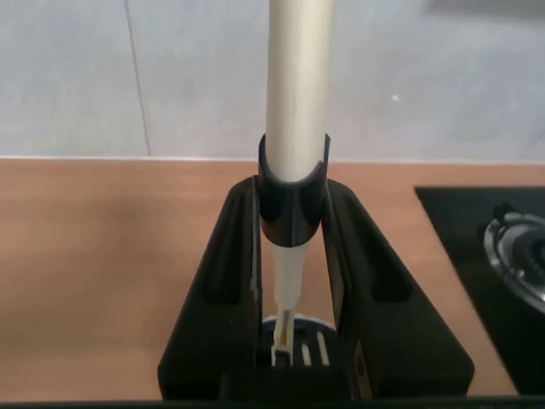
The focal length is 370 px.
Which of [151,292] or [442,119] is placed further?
[442,119]

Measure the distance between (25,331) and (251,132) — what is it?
18.41 inches

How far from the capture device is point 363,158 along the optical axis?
0.782 meters

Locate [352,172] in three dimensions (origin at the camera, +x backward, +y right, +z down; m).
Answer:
(-0.744, 0.161, -0.065)

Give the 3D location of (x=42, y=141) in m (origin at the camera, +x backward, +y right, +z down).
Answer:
(-0.648, -0.412, -0.113)

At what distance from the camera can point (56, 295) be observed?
18.65 inches

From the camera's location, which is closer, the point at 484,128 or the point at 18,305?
the point at 18,305

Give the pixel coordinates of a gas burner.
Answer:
(543,256)

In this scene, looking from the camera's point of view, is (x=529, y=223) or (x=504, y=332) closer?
(x=504, y=332)

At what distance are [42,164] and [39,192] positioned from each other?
0.213 ft

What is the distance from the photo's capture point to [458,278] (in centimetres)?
61.4

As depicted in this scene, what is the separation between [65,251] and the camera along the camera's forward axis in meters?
0.516

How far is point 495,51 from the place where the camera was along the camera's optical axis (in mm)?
623

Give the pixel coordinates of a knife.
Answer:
(298, 78)

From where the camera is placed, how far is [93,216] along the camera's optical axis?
56.4 cm

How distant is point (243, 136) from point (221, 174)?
0.085 meters

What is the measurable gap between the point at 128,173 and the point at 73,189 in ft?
0.302

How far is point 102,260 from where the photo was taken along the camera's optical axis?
1.700 ft

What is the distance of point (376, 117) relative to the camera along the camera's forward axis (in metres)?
0.701
